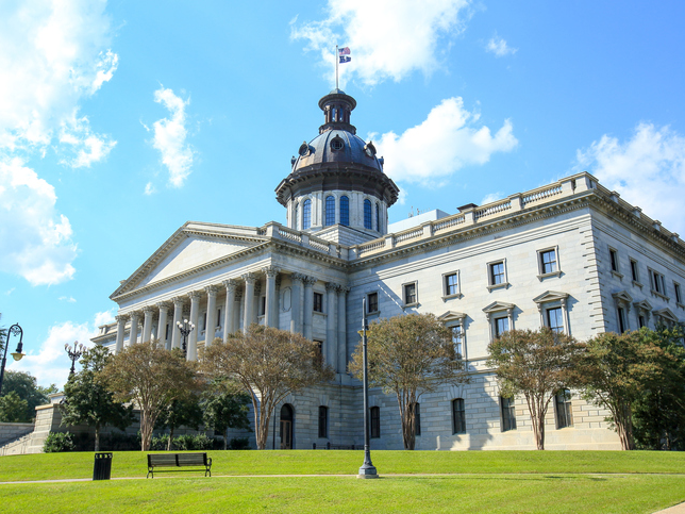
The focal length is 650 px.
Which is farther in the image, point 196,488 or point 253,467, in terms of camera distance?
point 253,467

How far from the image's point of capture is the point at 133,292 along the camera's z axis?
57.9m

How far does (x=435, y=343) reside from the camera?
120 feet

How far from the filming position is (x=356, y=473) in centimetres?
2236

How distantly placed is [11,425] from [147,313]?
1593cm

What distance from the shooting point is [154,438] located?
40101 mm

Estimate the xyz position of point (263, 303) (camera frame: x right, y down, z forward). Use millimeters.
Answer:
(-5976, 3529, 48957)

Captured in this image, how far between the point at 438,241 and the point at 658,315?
1470 centimetres

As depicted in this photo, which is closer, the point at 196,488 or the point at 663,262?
the point at 196,488

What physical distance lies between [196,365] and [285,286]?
1127 centimetres

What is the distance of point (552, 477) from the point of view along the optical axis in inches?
745

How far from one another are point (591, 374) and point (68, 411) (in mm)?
28353

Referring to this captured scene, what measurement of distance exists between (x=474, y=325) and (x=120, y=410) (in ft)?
72.9

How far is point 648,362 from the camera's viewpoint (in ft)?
98.7

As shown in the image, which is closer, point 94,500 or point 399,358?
point 94,500

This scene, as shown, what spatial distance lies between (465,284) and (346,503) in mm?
29843

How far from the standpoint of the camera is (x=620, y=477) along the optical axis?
1866 cm

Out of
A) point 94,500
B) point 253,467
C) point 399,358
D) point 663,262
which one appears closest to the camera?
point 94,500

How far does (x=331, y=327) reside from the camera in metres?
47.9

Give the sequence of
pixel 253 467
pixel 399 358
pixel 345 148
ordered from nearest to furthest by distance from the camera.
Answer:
pixel 253 467
pixel 399 358
pixel 345 148

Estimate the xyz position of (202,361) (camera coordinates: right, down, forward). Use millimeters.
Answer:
(-8055, 6003, 37402)

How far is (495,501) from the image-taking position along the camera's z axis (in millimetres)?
13903

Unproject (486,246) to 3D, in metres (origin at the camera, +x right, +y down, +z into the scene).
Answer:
(9.37, -0.69, 42.16)
